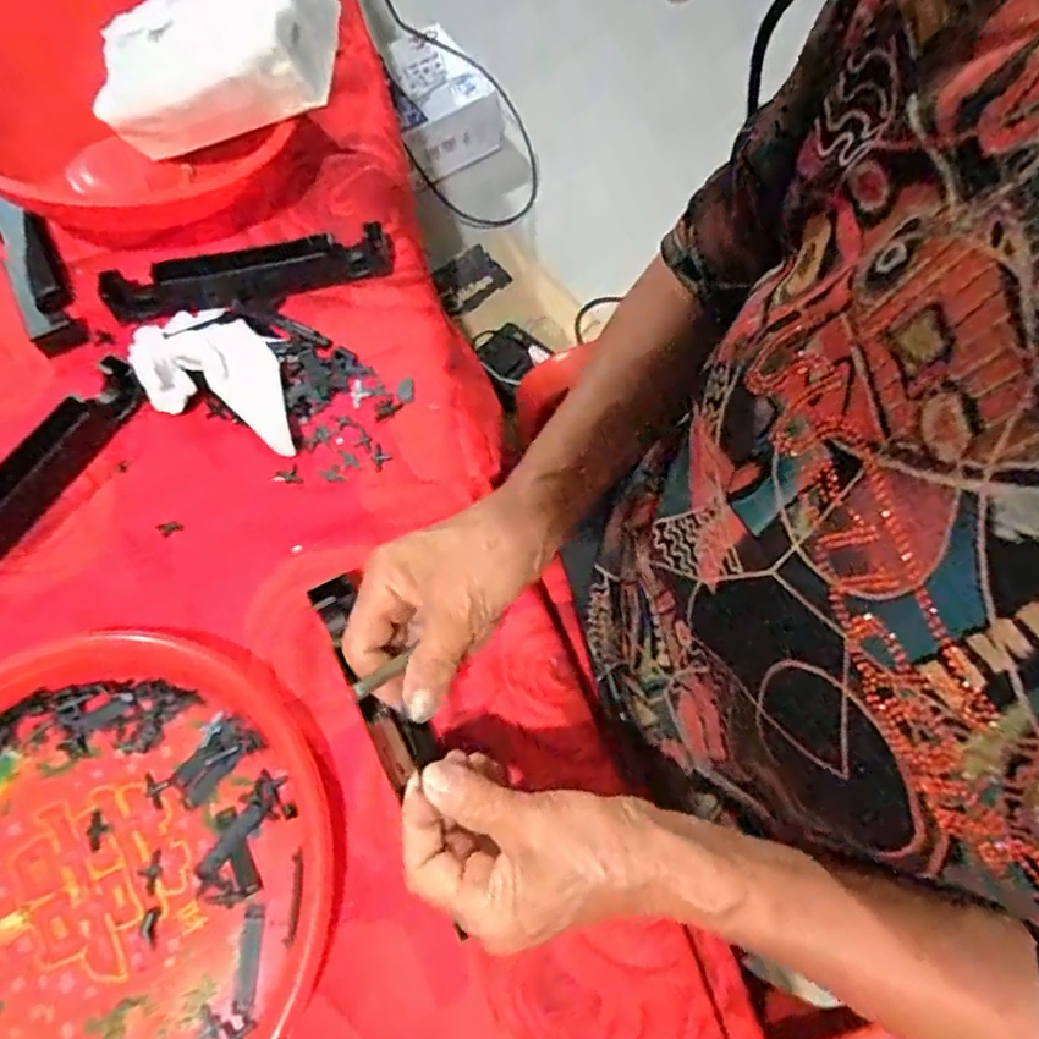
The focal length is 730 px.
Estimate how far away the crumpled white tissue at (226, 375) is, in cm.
47.5
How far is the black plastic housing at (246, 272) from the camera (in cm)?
50.9
